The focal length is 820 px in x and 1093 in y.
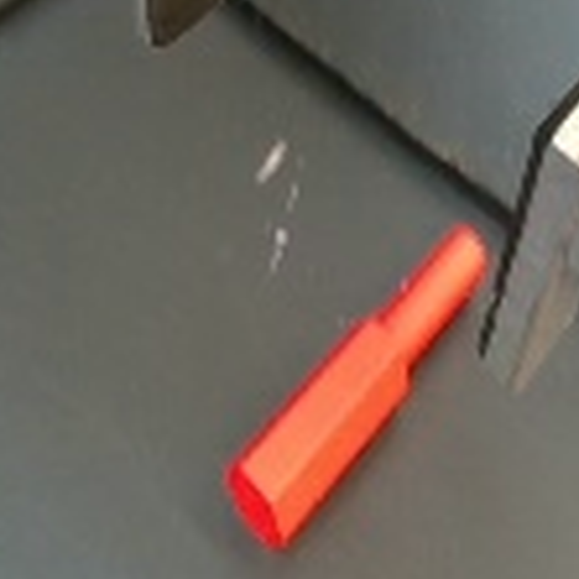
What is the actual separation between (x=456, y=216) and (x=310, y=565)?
115mm

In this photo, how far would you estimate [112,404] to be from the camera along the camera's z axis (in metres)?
0.246

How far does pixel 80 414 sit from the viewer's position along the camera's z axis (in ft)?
0.798

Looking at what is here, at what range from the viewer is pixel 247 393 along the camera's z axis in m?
0.250

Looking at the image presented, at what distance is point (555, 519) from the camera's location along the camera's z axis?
23.7 cm

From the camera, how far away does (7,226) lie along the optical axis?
276 mm

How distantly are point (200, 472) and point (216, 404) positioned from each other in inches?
0.72

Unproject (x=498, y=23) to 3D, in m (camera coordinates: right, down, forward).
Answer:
(0.073, -0.070, 0.288)

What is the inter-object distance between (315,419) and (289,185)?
9.0cm

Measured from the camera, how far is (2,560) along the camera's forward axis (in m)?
0.220

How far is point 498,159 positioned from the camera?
0.286 meters

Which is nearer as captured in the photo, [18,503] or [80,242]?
[18,503]

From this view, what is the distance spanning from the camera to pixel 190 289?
0.269 m

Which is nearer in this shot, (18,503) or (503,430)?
(18,503)

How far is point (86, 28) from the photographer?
0.328 meters

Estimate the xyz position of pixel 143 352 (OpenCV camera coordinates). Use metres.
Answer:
(-0.046, 0.015, 0.255)

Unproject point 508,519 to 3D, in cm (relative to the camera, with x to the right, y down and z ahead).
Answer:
(6.3, 5.0, 23.6)

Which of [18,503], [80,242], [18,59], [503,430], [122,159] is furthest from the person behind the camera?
[18,59]

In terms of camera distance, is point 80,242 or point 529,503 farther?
point 80,242

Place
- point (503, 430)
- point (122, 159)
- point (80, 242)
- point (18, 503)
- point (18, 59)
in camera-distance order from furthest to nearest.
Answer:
point (18, 59), point (122, 159), point (80, 242), point (503, 430), point (18, 503)

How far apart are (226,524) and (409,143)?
0.444 ft

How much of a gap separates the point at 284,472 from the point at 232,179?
0.340 ft

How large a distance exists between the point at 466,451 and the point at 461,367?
2.3cm
